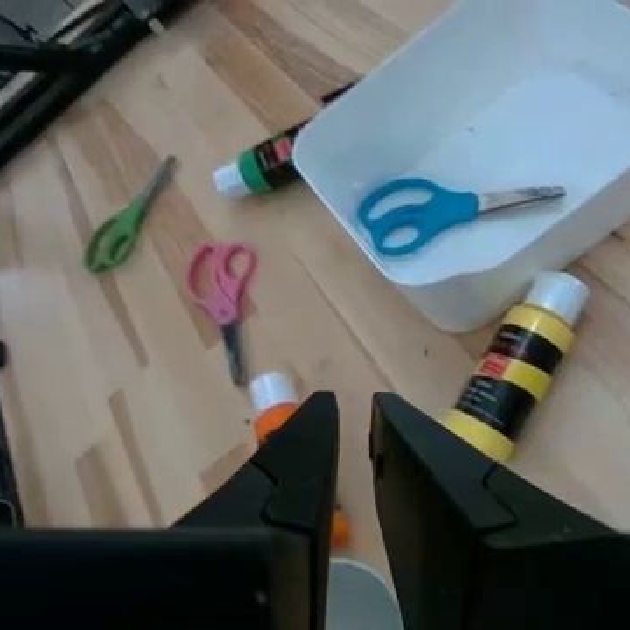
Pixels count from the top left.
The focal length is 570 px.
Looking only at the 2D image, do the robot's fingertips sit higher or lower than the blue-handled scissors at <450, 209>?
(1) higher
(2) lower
2

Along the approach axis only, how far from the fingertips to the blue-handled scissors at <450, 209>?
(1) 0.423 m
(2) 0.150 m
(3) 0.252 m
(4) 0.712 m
3

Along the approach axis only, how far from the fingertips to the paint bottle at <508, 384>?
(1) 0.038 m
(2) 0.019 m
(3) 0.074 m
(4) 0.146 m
4

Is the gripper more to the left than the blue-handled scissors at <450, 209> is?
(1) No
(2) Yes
2

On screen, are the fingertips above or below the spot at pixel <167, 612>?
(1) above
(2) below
1

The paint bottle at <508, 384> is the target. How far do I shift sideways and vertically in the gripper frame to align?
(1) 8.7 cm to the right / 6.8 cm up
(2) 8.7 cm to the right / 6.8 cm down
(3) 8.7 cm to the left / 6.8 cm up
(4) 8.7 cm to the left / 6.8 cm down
2

